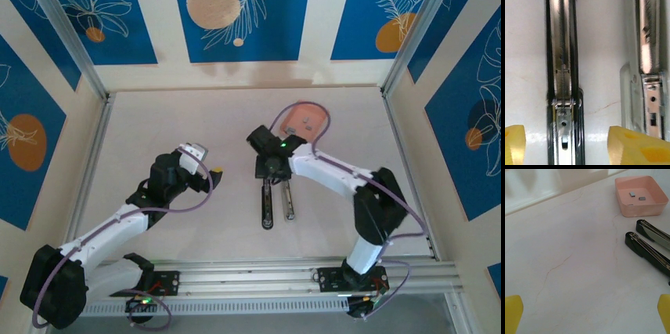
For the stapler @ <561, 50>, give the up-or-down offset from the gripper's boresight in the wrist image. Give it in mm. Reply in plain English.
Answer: Go 24 millimetres up.
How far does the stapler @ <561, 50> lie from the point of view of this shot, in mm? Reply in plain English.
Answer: Estimated at 134 millimetres.
